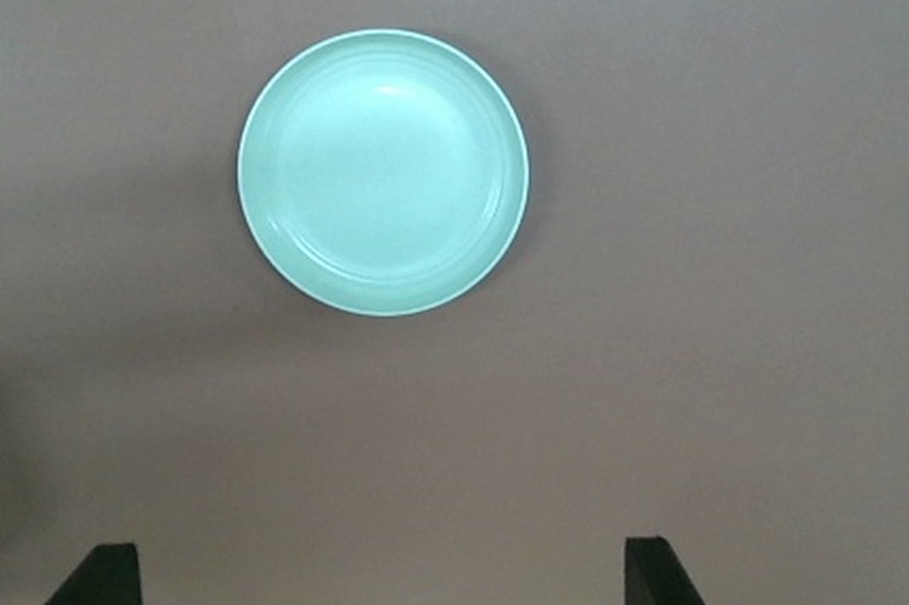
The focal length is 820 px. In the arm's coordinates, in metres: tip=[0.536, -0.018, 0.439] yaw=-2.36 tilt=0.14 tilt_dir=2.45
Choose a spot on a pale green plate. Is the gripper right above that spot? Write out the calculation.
Pale green plate: at (383, 151)
Spot straight below the gripper: (422, 162)
Gap right in the picture ≈ -0.026 m
Gap up in the picture ≈ 0.009 m
Picture right, in the arm's axes = (cos(yaw), sin(yaw)) = (cos(-2.36), sin(-2.36)) = (-0.710, -0.704)
Picture up, in the arm's axes = (-sin(yaw), cos(yaw)) = (0.704, -0.710)
Move = gap right * picture right + gap up * picture up = -0.026 * (-0.710, -0.704) + 0.009 * (0.704, -0.710) = (0.025, 0.012) m
Target = tip + move = (0.536, -0.018) + (0.025, 0.012) = (0.561, -0.006) m
Length of the move = sqrt(0.025^2 + 0.012^2) = 0.028 m
Lined up (within 0.02 m)? 0.028 >= 0.02, so no
